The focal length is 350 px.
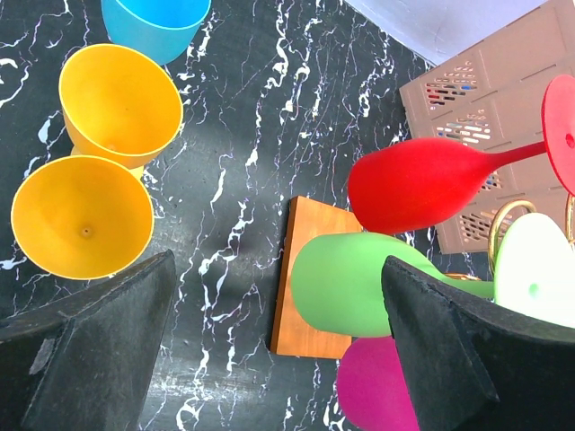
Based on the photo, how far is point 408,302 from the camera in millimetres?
116

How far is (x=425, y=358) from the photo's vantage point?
0.335 ft

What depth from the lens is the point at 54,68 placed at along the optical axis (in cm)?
37.7

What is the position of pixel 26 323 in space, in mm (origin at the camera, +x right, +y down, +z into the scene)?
(-55, 23, 75)

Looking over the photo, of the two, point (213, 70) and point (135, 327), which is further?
point (213, 70)

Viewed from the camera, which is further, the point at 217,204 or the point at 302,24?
the point at 302,24

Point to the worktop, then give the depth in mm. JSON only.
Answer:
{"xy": [243, 135], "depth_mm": 482}

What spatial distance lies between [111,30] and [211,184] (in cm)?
20.1

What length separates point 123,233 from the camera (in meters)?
0.288

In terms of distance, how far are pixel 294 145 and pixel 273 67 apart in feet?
0.400

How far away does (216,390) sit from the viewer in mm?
414

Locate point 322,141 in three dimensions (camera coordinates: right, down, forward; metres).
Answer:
(0.064, -0.119, 0.550)

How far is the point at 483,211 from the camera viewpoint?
0.573 metres

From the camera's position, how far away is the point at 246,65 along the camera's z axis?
0.502m

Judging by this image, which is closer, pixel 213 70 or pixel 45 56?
pixel 45 56

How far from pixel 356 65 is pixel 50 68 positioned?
463 mm

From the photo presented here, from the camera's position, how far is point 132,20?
0.875ft

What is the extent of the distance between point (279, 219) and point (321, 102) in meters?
0.210
